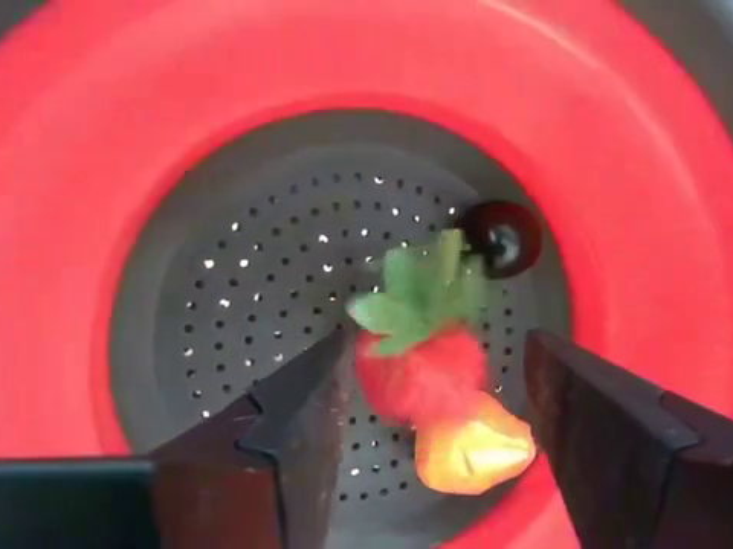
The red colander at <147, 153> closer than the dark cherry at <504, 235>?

Yes.

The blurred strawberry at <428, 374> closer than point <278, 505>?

No.

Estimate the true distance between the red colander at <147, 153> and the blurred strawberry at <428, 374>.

89mm.

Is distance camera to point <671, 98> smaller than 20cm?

Yes.

